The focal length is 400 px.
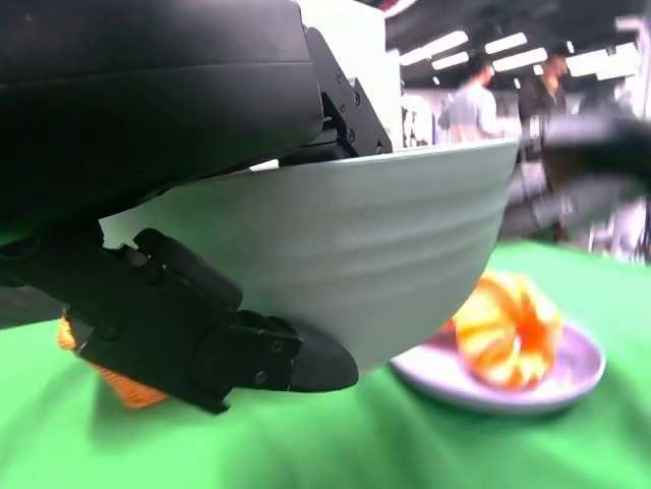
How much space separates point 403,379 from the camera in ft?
1.191

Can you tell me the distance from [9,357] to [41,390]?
0.104 meters

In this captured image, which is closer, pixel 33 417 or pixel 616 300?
pixel 33 417

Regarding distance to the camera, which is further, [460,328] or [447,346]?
[447,346]

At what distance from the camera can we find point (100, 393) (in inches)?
14.44

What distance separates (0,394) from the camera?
371 millimetres

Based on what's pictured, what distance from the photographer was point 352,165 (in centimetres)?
8.8

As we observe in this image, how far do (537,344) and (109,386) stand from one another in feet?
1.323

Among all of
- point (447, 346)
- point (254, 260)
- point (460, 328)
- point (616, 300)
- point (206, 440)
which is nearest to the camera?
point (254, 260)

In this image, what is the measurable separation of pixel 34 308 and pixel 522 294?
93.7 centimetres

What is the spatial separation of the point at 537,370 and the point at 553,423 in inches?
2.15

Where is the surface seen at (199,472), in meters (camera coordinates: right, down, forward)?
(-0.092, 0.157, 0.274)

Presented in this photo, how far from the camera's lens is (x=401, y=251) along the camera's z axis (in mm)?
103

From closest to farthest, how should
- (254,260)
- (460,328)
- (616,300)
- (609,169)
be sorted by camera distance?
(254,260), (609,169), (460,328), (616,300)

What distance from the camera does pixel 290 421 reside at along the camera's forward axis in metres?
0.319

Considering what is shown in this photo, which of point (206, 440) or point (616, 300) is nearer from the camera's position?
point (206, 440)

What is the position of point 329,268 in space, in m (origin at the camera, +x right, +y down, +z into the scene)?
(-0.001, 0.005, 0.098)

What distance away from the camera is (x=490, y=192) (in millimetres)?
116

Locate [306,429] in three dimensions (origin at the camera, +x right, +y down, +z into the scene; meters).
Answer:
(-0.020, 0.143, 0.310)

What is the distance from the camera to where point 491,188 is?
116 millimetres

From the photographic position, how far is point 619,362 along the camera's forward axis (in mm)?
369

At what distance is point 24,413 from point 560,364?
48.5 centimetres

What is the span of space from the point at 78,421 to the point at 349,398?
0.228 metres
